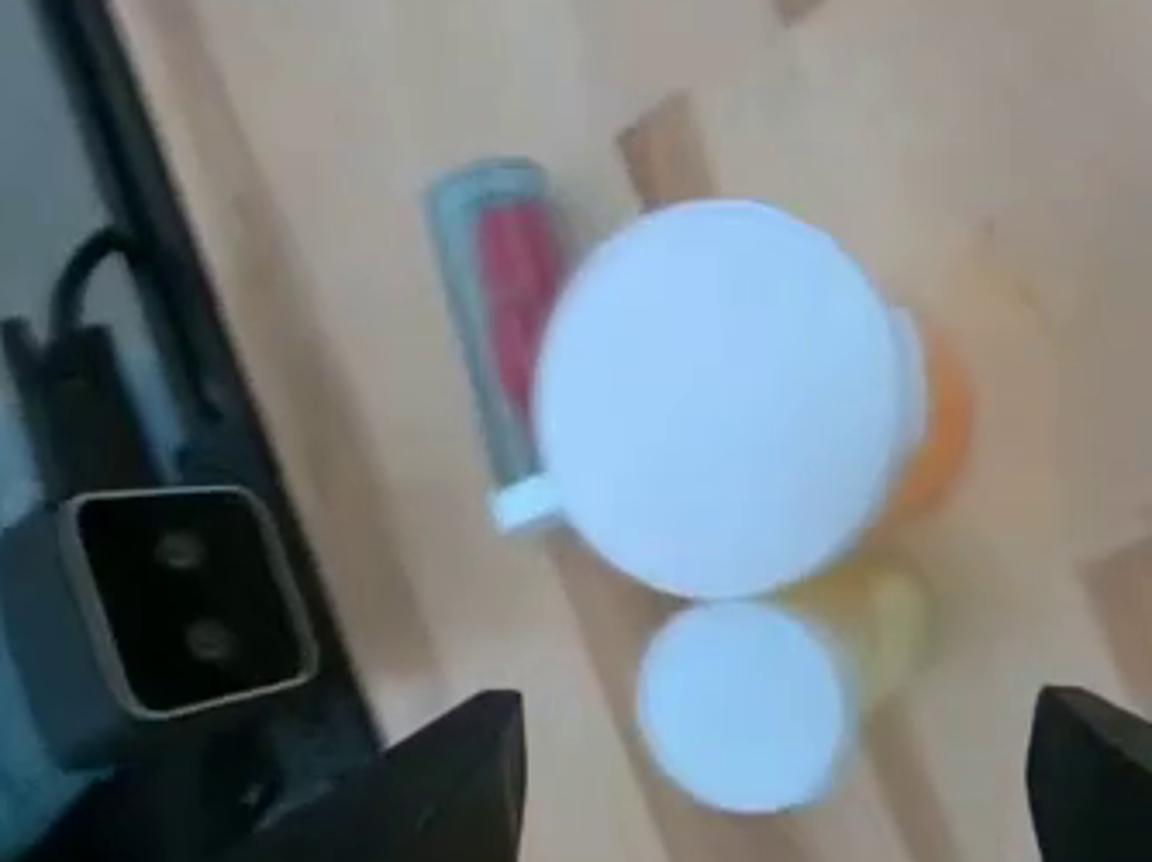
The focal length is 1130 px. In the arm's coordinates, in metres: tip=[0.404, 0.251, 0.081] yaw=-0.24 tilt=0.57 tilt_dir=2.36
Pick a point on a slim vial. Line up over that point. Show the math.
Slim vial: at (739, 712)
Going straight down, the gripper lands at: (869, 692)
Gap right in the image ≈ -0.015 m
Gap up in the image ≈ -0.003 m
Image right, in the arm's axes = (cos(yaw), sin(yaw)) = (cos(-0.24), sin(-0.24)) = (0.971, -0.238)
Image up, in the arm's axes = (-sin(yaw), cos(yaw)) = (0.238, 0.971)
Move = gap right × image right + gap up × image up = -0.015 × (0.971, -0.238) + (-0.003) × (0.238, 0.971) = (-0.015, 0.001) m
Target = tip + move = (0.404, 0.251) + (-0.015, 0.001) = (0.389, 0.252) m
Length of the move = √((-0.015)² + 0.001²) = 0.015 m
Lined up before the move (within 0.02 m)? 0.015 < 0.02, so yes
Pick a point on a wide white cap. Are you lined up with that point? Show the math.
Wide white cap: at (729, 401)
Going straight down, the gripper lands at: (869, 692)
Gap right in the image ≈ -0.014 m
Gap up in the image ≈ 0.034 m
Image right, in the arm's axes = (cos(yaw), sin(yaw)) = (cos(-0.24), sin(-0.24)) = (0.971, -0.238)
Image up, in the arm's axes = (-sin(yaw), cos(yaw)) = (0.238, 0.971)
Move = gap right × image right + gap up × image up = -0.014 × (0.971, -0.238) + 0.034 × (0.238, 0.971) = (-0.006, 0.036) m
Target = tip + move = (0.404, 0.251) + (-0.006, 0.036) = (0.398, 0.287) m
Length of the move = √((-0.006)² + 0.036²) = 0.036 m
Lined up (within 0.02 m)? 0.036 ≥ 0.02, so no
